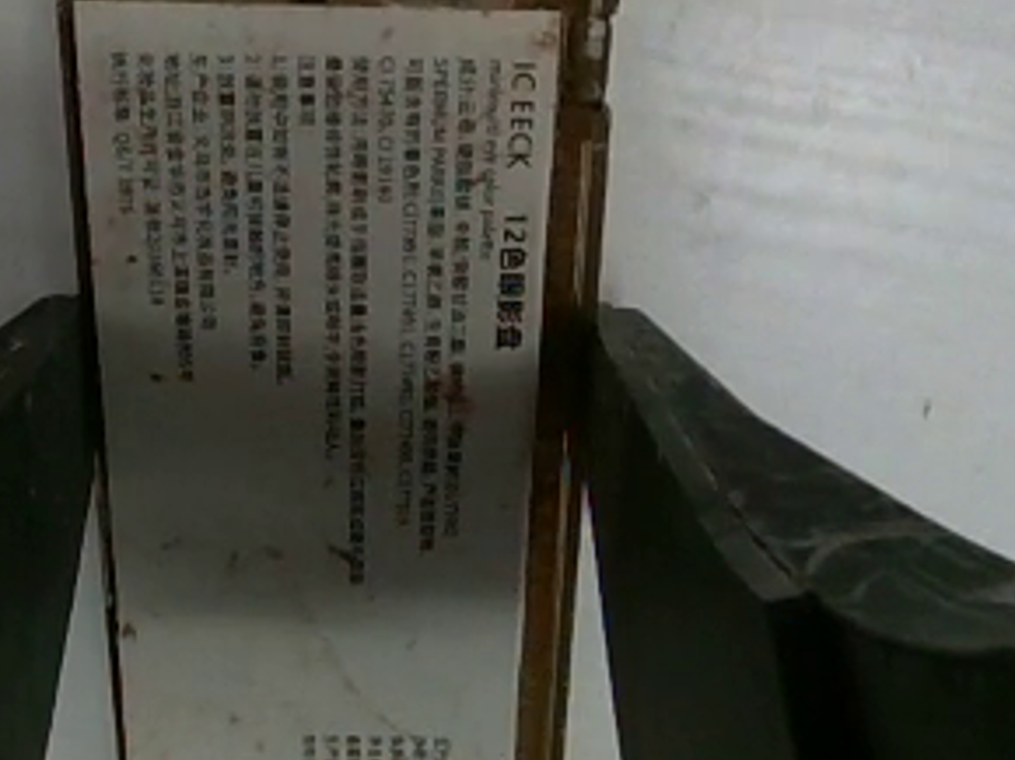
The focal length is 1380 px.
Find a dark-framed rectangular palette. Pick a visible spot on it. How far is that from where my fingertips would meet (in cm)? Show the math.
Where the fingertips would meet: pixel (340, 336), depth ≈ 14.9 cm
Dark-framed rectangular palette: pixel (330, 453), depth ≈ 13.9 cm
Ahead = object depth - fingertip depth = 13.9 - 14.9 = -1.0 cm
Right of the fingertips ≈ -0.1 cm
Down from the fingertips ≈ 1.1 cm
Distance = sqrt(ahead^2 + right^2 + down^2) = sqrt((-1.0)^2 + (-0.1)^2 + 1.1^2) = 1.5 cm
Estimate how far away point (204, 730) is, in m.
0.151
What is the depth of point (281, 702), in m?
0.150
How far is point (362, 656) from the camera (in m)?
0.147
